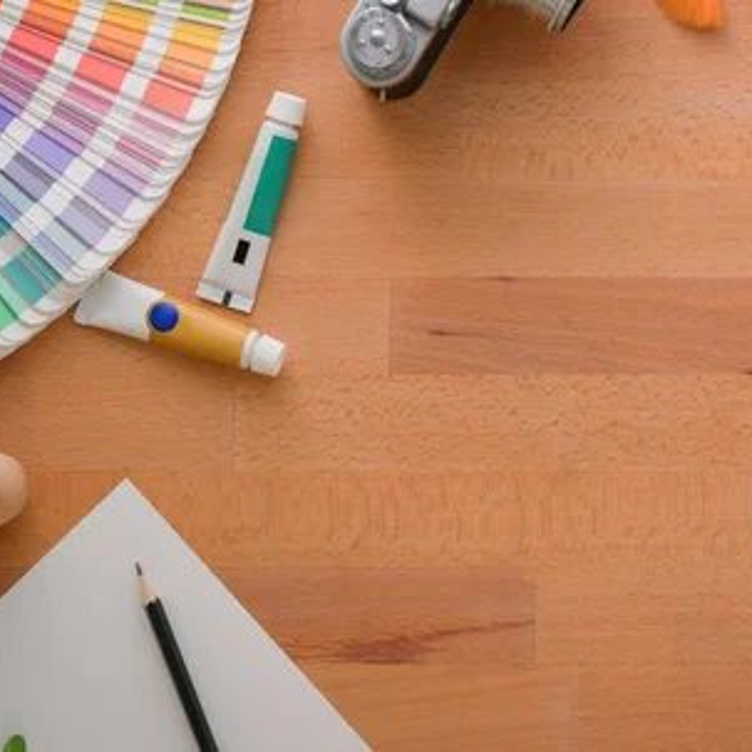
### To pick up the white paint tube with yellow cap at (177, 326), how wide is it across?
2.4cm

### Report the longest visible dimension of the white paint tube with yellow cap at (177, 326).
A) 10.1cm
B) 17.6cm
A

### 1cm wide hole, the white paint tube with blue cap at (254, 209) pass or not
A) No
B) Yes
A

